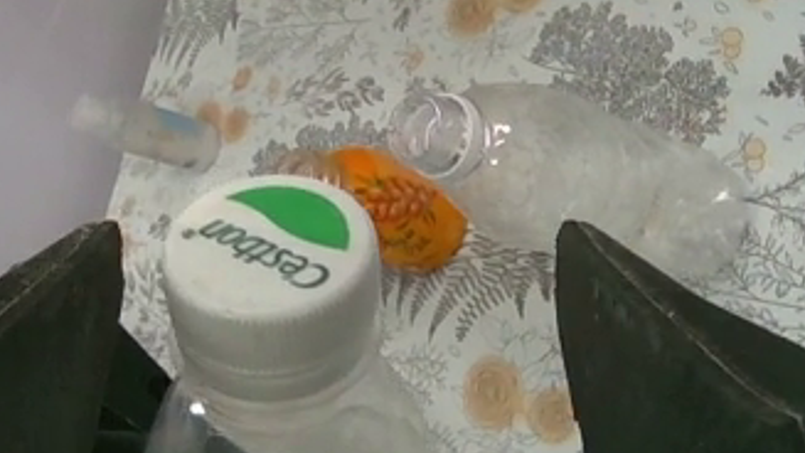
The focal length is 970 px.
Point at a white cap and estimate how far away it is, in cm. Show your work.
Position in the image: (272, 257)
Edges: (272, 178), (272, 400)
Size in the image = 400 − 178 = 222 px
Real size ≈ 3.5 cm
Depth = focal length × real size / size in the image = 970 × 3.5 / 222 = 15.3 cm
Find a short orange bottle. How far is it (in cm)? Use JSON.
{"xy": [419, 222], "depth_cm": 54.8}
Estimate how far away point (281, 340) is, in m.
0.142
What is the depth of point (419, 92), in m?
0.635
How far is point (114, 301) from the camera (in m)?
0.144
